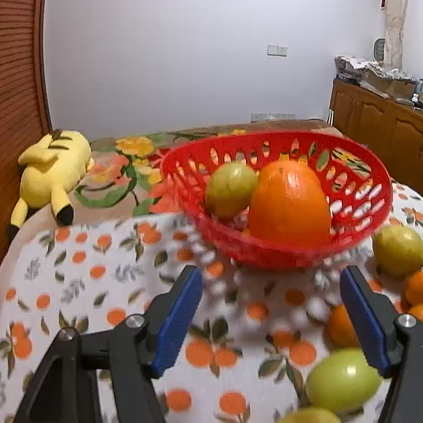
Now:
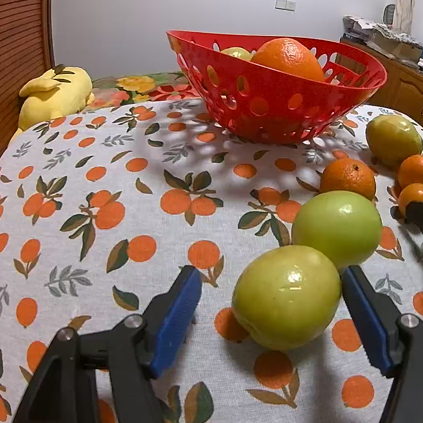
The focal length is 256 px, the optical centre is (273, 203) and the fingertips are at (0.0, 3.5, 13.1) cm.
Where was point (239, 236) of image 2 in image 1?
[260, 384]
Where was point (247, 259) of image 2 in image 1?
[269, 406]
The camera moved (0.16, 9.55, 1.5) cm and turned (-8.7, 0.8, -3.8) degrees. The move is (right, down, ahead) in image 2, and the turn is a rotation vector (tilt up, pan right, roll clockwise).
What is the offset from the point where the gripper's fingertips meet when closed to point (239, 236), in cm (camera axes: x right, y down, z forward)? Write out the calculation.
Same point in image 1: (260, 384)
Lens distortion: too large to triangulate
Estimated depth ≈ 17.4 cm
Right of the camera = (x - centre x) * depth / focal length = (239 - 273) * 17.4 / 256 = -2.3 cm
Down from the camera = (y - centre y) * depth / focal length = (236 - 203) * 17.4 / 256 = 2.2 cm
From the fingertips = (right, down, depth) - fingertips = (-2.3, 2.2, 17.4) - (0.0, 3.5, 13.1) = (-2.3, -1.3, 4.3) cm
Between the fingers? no
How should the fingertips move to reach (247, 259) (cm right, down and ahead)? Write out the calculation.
Same point in image 1: (269, 406)
Lens distortion: too large to triangulate
Estimated depth ≈ 16.1 cm
Right of the camera = (x - centre x) * depth / focal length = (247 - 273) * 16.1 / 256 = -1.6 cm
Down from the camera = (y - centre y) * depth / focal length = (259 - 203) * 16.1 / 256 = 3.5 cm
From the fingertips = (right, down, depth) - fingertips = (-1.6, 3.5, 16.1) - (0.0, 3.5, 13.1) = (-1.6, 0.0, 3.0) cm
Between the fingers? no
